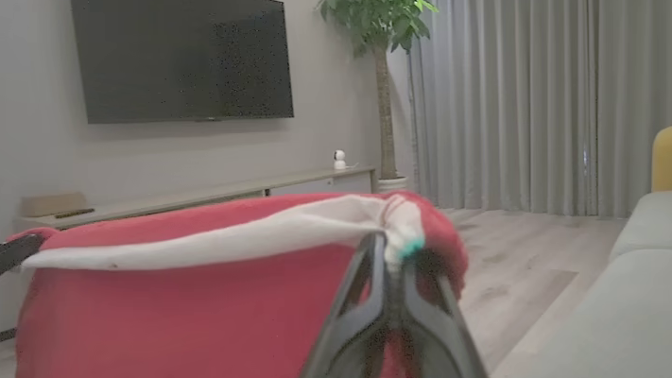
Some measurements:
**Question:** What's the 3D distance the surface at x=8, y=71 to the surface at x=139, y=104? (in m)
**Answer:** 0.506 meters

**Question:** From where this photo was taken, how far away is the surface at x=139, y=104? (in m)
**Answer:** 2.348 meters

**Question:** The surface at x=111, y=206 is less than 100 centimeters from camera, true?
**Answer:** nope

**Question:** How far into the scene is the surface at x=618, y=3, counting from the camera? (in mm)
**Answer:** 3014 millimeters

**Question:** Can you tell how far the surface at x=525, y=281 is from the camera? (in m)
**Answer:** 2.083 meters

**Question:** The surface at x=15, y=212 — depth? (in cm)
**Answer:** 208.4 centimeters

